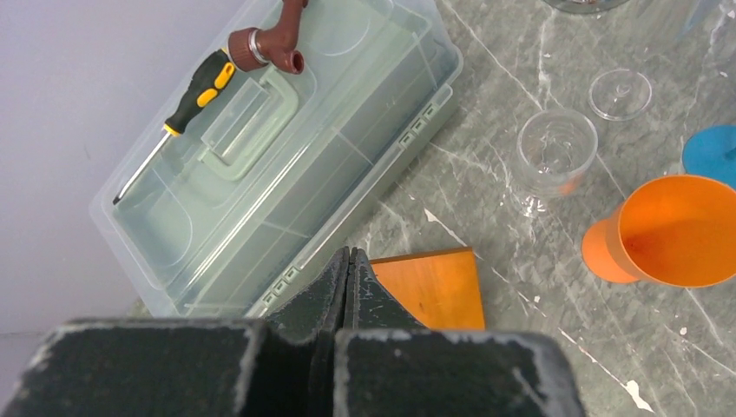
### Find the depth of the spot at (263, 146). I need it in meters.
0.356 m

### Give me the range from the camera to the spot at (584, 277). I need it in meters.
0.429 m

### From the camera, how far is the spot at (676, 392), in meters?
0.382 m

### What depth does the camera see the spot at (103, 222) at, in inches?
16.3 in

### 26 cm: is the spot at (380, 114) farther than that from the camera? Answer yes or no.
yes

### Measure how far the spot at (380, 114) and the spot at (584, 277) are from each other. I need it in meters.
0.299 m

